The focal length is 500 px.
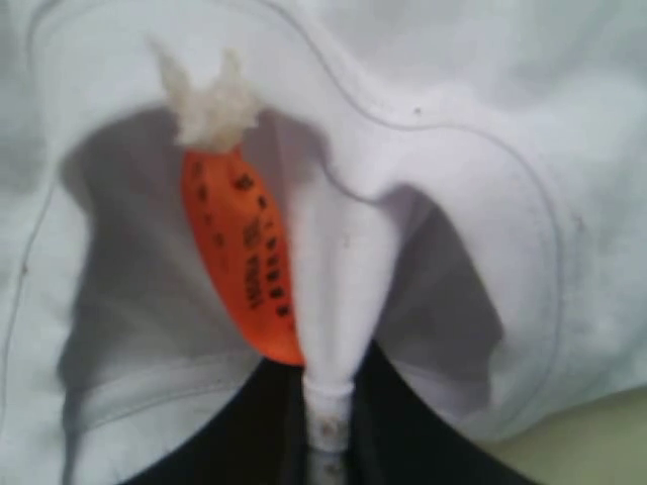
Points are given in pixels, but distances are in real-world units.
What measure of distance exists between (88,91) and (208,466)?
7.1cm

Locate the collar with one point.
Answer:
[330, 302]

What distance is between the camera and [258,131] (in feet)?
0.322

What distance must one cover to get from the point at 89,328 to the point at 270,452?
0.064m

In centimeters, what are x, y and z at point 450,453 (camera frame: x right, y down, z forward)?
(1.7, 3.0, 6.5)

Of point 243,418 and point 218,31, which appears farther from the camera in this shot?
point 218,31

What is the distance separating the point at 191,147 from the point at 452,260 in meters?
0.060

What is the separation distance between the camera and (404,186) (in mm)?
102

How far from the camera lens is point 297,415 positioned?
0.076m

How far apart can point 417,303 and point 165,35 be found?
7.7 cm

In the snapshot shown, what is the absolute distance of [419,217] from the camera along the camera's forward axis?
10.6 centimetres

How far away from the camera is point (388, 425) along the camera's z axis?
2.86 inches

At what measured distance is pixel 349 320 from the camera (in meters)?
0.097

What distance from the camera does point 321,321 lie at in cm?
9.7

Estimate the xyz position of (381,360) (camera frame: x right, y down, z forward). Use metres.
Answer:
(0.011, 0.027, 0.095)

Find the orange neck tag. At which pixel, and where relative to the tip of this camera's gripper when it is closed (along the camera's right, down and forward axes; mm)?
[237,253], offset (-18, -25, -22)

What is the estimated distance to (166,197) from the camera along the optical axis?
10.5 centimetres
